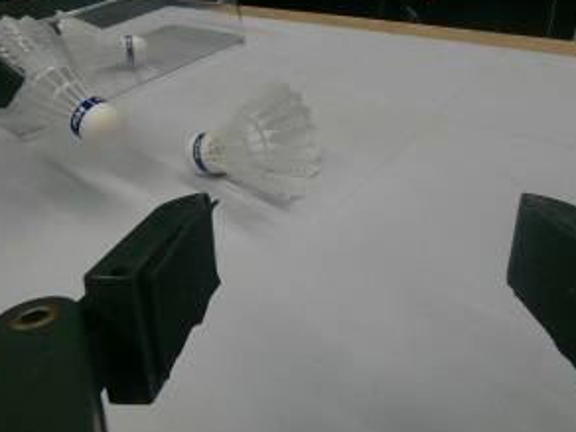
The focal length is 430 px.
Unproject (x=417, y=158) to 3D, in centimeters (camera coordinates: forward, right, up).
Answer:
(25.2, 7.8, 3.5)

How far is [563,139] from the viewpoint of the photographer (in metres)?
0.244

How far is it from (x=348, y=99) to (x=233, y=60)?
160mm

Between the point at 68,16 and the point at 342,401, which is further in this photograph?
the point at 68,16

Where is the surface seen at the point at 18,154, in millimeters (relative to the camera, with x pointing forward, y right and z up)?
(332, -196, 45)

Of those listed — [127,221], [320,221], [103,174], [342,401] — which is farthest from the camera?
[103,174]

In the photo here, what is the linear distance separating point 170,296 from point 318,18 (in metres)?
0.510

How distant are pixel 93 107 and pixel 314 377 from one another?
0.613ft

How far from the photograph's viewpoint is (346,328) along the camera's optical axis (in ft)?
0.554

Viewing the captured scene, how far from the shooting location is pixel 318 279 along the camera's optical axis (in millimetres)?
192

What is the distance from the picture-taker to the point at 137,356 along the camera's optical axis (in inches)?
2.79

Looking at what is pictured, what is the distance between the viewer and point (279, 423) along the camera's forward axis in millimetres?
145

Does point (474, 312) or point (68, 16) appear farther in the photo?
point (68, 16)

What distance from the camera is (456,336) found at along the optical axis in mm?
157

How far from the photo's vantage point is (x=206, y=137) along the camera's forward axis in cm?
25.3

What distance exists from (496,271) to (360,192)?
8.5 centimetres

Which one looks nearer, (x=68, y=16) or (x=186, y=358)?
(x=186, y=358)

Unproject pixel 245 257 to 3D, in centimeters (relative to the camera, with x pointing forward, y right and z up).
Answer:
(21.0, -2.0, -2.0)

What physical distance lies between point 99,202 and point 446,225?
20.0 centimetres

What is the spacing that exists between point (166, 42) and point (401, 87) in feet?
0.727

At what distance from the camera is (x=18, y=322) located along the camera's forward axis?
0.220ft

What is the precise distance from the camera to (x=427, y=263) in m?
0.187

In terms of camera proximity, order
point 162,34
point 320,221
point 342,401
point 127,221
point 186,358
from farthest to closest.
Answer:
point 162,34, point 127,221, point 320,221, point 186,358, point 342,401
